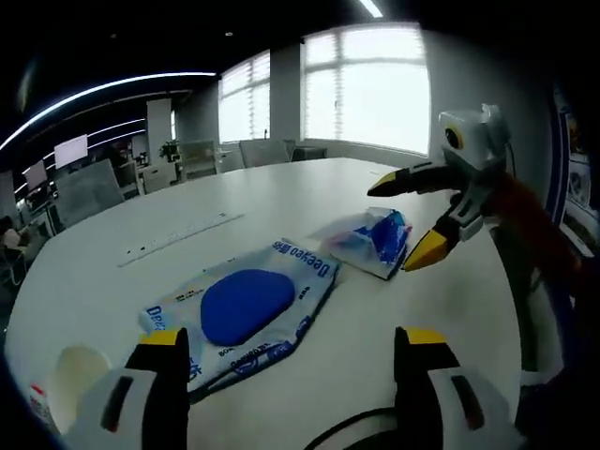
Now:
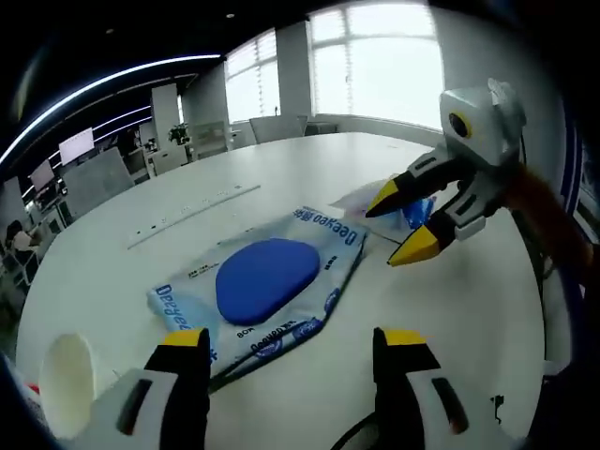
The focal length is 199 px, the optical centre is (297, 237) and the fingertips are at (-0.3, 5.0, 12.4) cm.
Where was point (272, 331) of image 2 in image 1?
[249, 351]
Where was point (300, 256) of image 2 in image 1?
[277, 286]
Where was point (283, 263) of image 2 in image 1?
[261, 292]
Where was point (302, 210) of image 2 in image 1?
[280, 242]
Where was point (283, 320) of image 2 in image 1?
[259, 342]
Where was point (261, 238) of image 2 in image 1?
[242, 268]
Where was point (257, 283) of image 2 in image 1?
[237, 309]
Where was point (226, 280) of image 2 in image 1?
[210, 305]
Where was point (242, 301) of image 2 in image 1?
[224, 324]
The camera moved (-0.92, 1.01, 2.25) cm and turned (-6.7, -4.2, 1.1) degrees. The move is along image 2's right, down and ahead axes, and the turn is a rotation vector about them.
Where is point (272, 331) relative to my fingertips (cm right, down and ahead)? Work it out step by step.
Same point in image 1: (249, 351)
Lens distortion: too large to triangulate
Depth by eye ≈ 13.5 cm
Right of the camera ≈ -1.9 cm
Down from the camera ≈ 7.0 cm
From the fingertips = (right, down, depth) − fingertips = (-1.9, 7.0, 13.5) − (-0.3, 5.0, 12.4) = (-1.6, 2.0, 1.1) cm
Between the fingers? no
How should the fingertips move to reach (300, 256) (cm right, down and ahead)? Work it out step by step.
Same point in image 1: (277, 286)
Lens distortion: small
Without the rotation = (277, 286) rotated by (6.7, 4.2, -1.1) degrees = (293, 262)
Disparity in x = 293 − 300 = -7 px, too small to triangulate
Depth by eye ≈ 19.4 cm
Right of the camera = (x − centre x) × depth ÷ focal length = (300 − 297) × 19.4 ÷ 199 = 0.3 cm
Down from the camera = (y − centre y) × depth ÷ focal length = (256 − 237) × 19.4 ÷ 199 = 1.9 cm
From the fingertips = (right, down, depth) − fingertips = (0.3, 1.9, 19.4) − (-0.3, 5.0, 12.4) = (0.6, -3.1, 7.0) cm
Between the fingers? no
